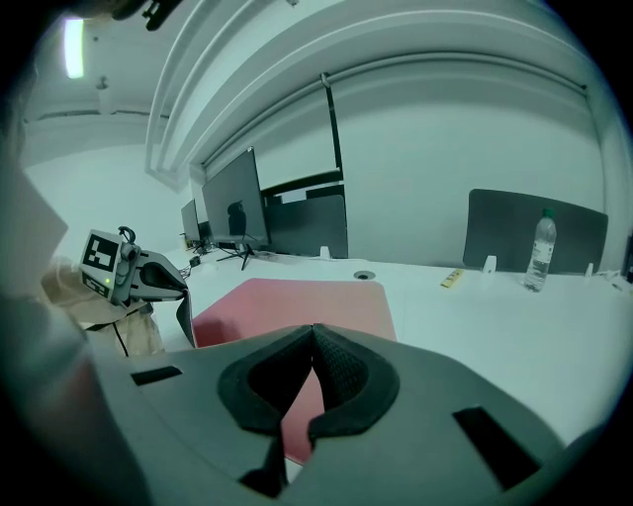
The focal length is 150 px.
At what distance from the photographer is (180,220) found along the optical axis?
179.2 centimetres

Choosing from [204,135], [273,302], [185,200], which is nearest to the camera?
[273,302]

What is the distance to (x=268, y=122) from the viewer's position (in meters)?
0.879

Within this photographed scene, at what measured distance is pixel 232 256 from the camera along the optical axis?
81.3 cm

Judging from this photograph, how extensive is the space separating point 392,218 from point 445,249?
305 millimetres

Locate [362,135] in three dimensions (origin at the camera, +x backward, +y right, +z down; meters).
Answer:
(-0.637, 0.237, -0.584)

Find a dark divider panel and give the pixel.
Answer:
(530, 227)

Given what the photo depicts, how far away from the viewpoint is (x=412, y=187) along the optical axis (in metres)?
0.597

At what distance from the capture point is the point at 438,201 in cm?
55.2

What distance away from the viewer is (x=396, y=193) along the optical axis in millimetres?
645

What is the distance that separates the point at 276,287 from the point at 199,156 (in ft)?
6.219

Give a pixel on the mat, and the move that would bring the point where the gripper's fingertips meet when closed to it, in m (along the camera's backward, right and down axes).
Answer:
(296, 302), offset (-0.240, -0.041, 0.074)

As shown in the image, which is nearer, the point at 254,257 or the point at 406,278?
the point at 406,278

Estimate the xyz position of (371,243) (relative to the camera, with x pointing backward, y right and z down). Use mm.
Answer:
(-779, 299, -35)

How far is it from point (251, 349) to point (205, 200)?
105.0 centimetres

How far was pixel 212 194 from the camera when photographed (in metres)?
0.710

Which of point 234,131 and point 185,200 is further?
point 185,200

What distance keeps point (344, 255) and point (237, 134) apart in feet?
4.590

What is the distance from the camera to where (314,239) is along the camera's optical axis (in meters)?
0.623
